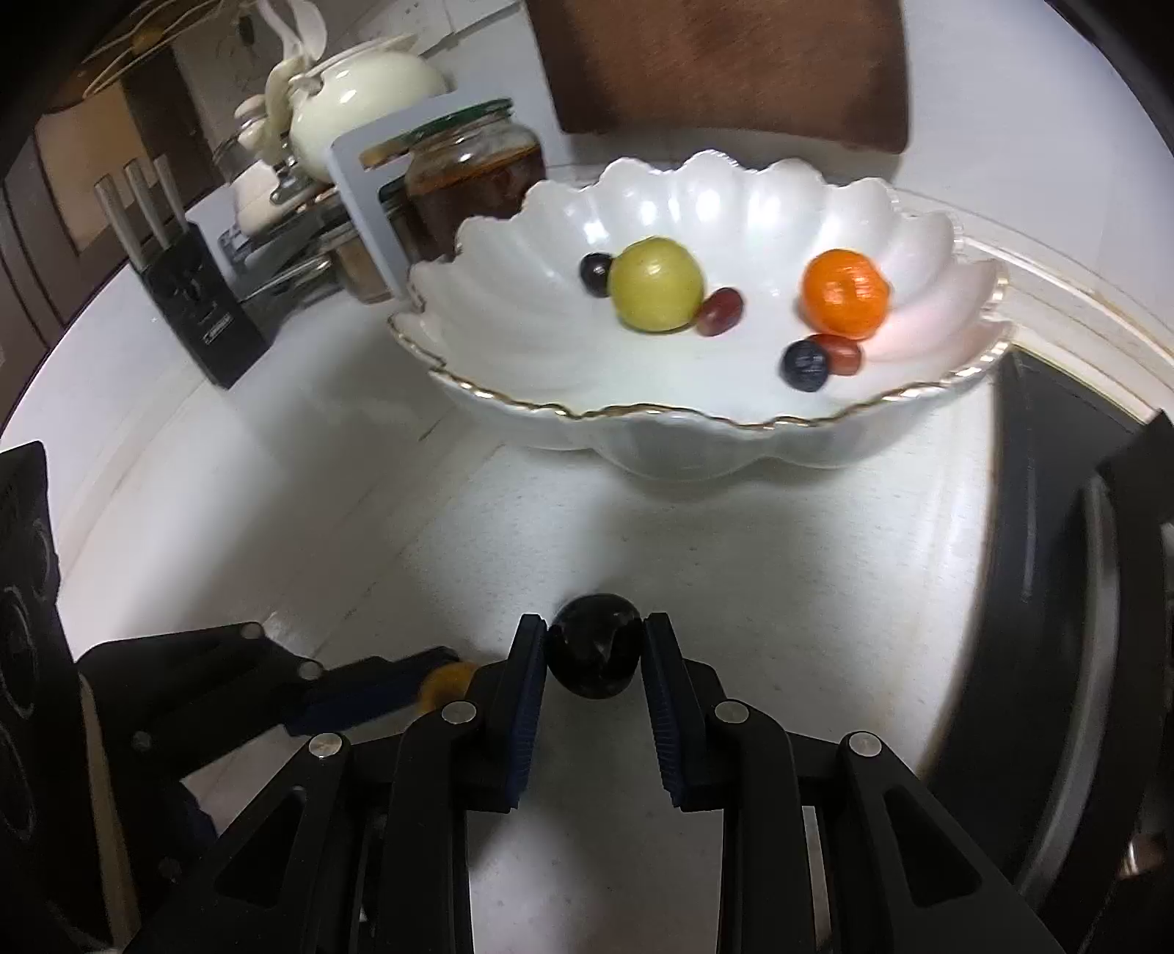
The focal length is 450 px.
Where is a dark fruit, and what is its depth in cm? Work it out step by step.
Location: (596, 634)
Edges: (574, 693), (612, 594)
Size in pixels = √((612 − 574)² + (693 − 594)²) = 106 px
Real size ≈ 2.9 cm
Depth = focal length × real size / size in pixels = 450 × 2.9 / 106 = 12.3 cm
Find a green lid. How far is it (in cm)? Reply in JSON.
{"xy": [409, 140], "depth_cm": 21.5}
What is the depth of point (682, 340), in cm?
21.1
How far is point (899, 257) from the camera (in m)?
0.18
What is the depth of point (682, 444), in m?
0.11
